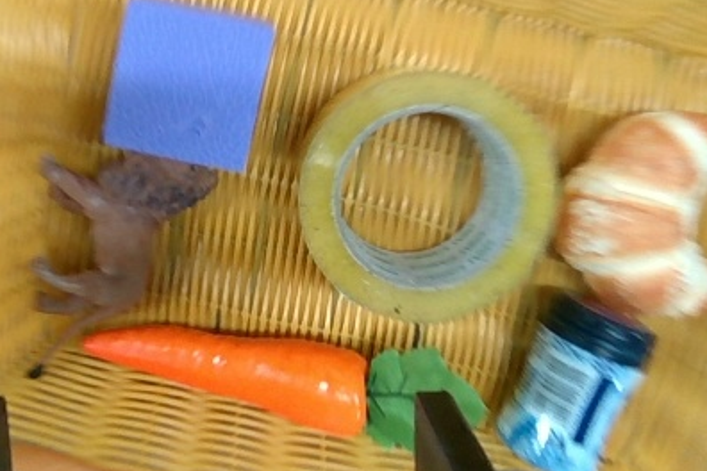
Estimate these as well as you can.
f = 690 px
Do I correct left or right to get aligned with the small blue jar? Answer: right
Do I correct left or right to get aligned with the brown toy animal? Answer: left
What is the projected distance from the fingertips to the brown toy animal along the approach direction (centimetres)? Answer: 16.1 cm
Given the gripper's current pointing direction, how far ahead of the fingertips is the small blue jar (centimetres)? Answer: 14.3 cm
